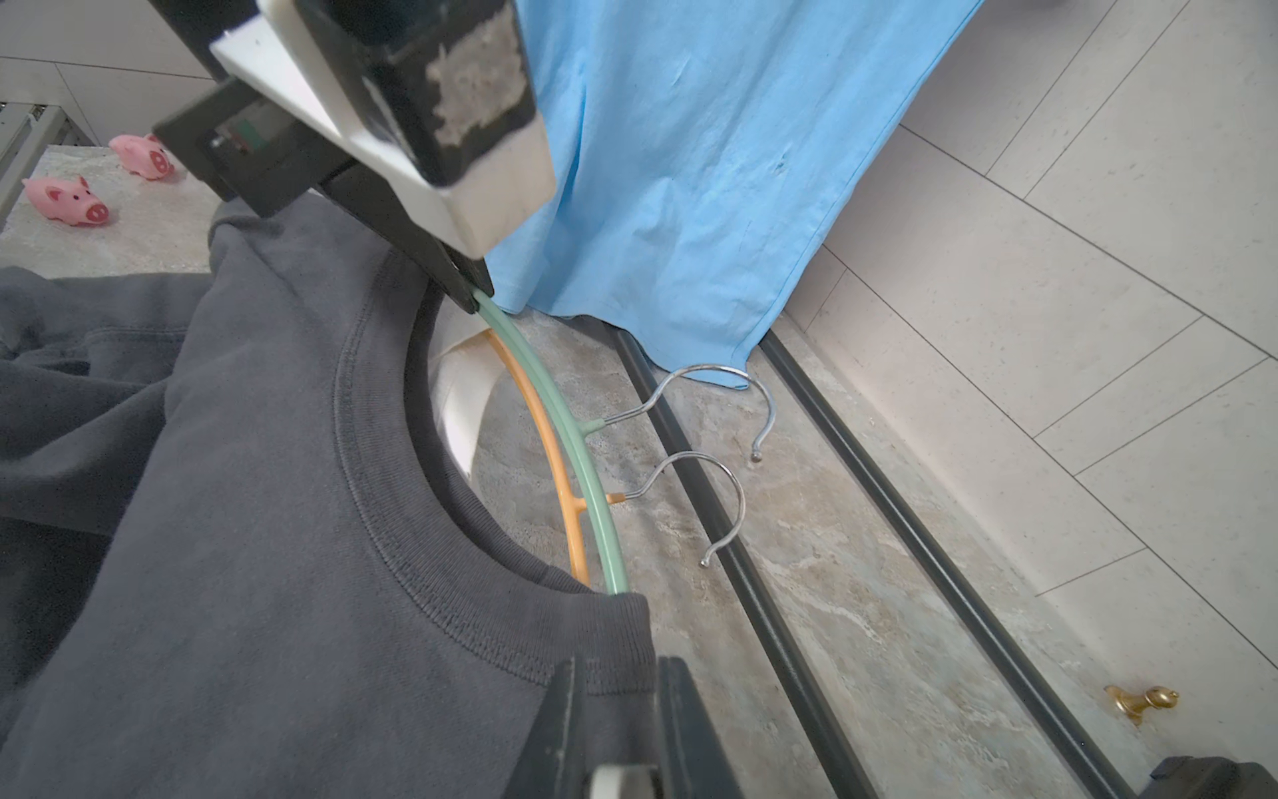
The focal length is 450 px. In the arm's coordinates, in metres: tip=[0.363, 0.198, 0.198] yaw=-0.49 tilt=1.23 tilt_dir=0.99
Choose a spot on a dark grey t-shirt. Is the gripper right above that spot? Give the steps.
Dark grey t-shirt: pixel (241, 552)
Where the gripper would land: (530, 792)
Gap right in the image ≈ -0.106 m
Gap up in the image ≈ 0.037 m
Image right, in the arm's axes = (cos(yaw), sin(yaw)) = (cos(-0.49), sin(-0.49)) = (0.882, -0.471)
Image up, in the arm's axes = (-sin(yaw), cos(yaw)) = (0.471, 0.882)
Move = gap right * image right + gap up * image up = -0.106 * (0.882, -0.471) + 0.037 * (0.471, 0.882) = (-0.076, 0.083) m
New position = tip + move = (0.363, 0.198) + (-0.076, 0.083) = (0.287, 0.281) m
Length of the move = sqrt((-0.076)^2 + 0.083^2) = 0.113 m
Lined up (within 0.02 m)? 0.113 >= 0.02, so no
